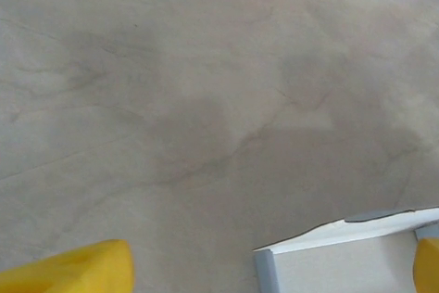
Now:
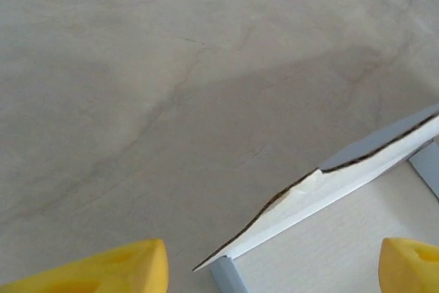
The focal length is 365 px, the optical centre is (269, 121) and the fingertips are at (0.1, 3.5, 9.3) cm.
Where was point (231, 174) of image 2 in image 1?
[284, 198]
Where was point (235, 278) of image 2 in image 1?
[272, 266]
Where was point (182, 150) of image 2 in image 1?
[257, 172]
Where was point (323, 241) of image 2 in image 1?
[333, 265]
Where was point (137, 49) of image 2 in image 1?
[246, 91]
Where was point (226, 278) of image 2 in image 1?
[266, 264]
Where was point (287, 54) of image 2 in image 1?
[348, 121]
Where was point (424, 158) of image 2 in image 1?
[427, 232]
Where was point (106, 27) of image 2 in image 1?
[230, 70]
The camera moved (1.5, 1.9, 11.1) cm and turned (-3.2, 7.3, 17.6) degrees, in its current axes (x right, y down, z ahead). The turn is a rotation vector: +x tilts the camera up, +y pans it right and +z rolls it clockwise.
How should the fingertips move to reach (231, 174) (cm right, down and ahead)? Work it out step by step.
In image 1: (284, 198)
Lens distortion: small
Without the rotation = (284, 198) rotated by (3.2, -7.3, -17.6) degrees = (258, 176)
Parallax in x = 258 - 231 = 27 px
Pixels from centre = 258 - 269 = -11 px
Depth = (focal length × move right - pixels from centre × move ahead) / parallax = (365 × 1.5 - (-11) × 11.1) / 27 = (547.5 - (-122.1)) / 27 = 669.6 / 27 = 24.8 cm
Right of the camera = (x - centre x) × depth / focal length = (231 - 269) × 24.8 / 365 = -2.6 cm
Down from the camera = (y - centre y) × depth / focal length = (174 - 121) × 24.8 / 365 = 3.6 cm
Offset = (right, down, depth) - fingertips = (-2.6, 3.6, 24.8) - (0.1, 3.5, 9.3) = (-2.7, 0.1, 15.5) cm
If I closed now, would that point be between the fingertips? no
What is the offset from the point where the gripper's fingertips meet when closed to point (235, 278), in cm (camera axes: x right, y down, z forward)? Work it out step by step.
In image 1: (272, 266)
Lens distortion: small
Without the rotation = (272, 266) rotated by (3.2, -7.3, -17.6) degrees = (266, 243)
Parallax in y = 243 - 278 = -35 px
Pixels from centre = 243 - 121 = 122 px
Depth = (focal length × move down - pixels from centre × move ahead) / parallax = (365 × 1.9 - 122 × 11.1) / (-35) = (693.5 - 1354.2) / (-35) = -660.7 / (-35) = 18.9 cm
Right of the camera = (x - centre x) × depth / focal length = (235 - 269) × 18.9 / 365 = -1.8 cm
Down from the camera = (y - centre y) × depth / focal length = (278 - 121) × 18.9 / 365 = 8.1 cm
Offset = (right, down, depth) - fingertips = (-1.8, 8.1, 18.9) - (0.1, 3.5, 9.3) = (-1.9, 4.6, 9.6) cm
If I closed now, would that point be between the fingertips? no
